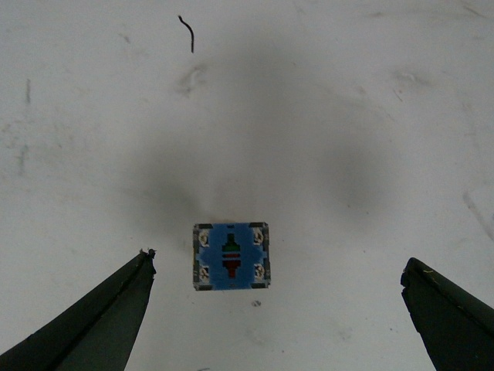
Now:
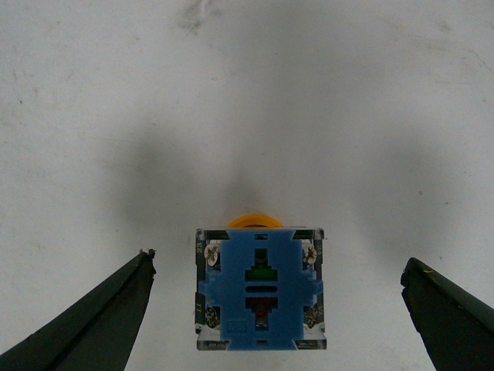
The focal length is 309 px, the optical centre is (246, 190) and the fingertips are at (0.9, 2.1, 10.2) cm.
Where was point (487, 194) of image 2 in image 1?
[395, 206]
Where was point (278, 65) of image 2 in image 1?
[247, 118]
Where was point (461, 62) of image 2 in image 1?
[373, 115]
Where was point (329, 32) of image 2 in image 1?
[282, 94]
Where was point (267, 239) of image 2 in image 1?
[234, 227]
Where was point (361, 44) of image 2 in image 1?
[305, 103]
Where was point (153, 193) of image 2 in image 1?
[158, 210]
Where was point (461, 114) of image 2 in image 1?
[375, 150]
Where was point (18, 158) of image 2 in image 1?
[58, 187]
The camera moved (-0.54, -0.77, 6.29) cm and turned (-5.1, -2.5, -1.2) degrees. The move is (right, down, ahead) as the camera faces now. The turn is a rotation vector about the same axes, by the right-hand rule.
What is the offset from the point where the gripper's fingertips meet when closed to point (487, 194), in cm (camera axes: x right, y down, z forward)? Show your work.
Same point in image 1: (395, 206)
Lens distortion: small
Without the rotation = (395, 206) rotated by (5.1, 2.5, 1.2) degrees = (412, 182)
Parallax in x = 412 - 487 = -75 px
Pixels from centre = 412 - 246 = 166 px
Depth = (focal length × move right - pixels from centre × move ahead) / parallax = (309 × (-0.54) - 166 × 6.29) / (-75) = (-166.86 - 1044.14) / (-75) = -1211 / (-75) = 16.1 cm
Right of the camera = (x - centre x) × depth / focal length = (487 - 246) × 16.1 / 309 = 12.6 cm
Down from the camera = (y - centre y) × depth / focal length = (194 - 190) × 16.1 / 309 = 0.2 cm
From the fingertips = (right, down, depth) - fingertips = (12.6, 0.2, 16.1) - (0.9, 2.1, 10.2) = (11.7, -1.9, 5.9) cm
Between the fingers? no
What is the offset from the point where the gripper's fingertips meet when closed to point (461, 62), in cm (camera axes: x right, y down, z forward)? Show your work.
Same point in image 1: (373, 115)
Lens distortion: small
Without the rotation = (373, 115) rotated by (5.1, 2.5, 1.2) degrees = (395, 86)
Parallax in x = 395 - 461 = -66 px
Pixels from centre = 395 - 246 = 149 px
Depth = (focal length × move right - pixels from centre × move ahead) / parallax = (309 × (-0.54) - 149 × 6.29) / (-66) = (-166.86 - 937.21) / (-66) = -1104.07 / (-66) = 16.7 cm
Right of the camera = (x - centre x) × depth / focal length = (461 - 246) × 16.7 / 309 = 11.6 cm
Down from the camera = (y - centre y) × depth / focal length = (62 - 190) × 16.7 / 309 = -6.9 cm
From the fingertips = (right, down, depth) - fingertips = (11.6, -6.9, 16.7) - (0.9, 2.1, 10.2) = (10.7, -9.0, 6.5) cm
Between the fingers? no
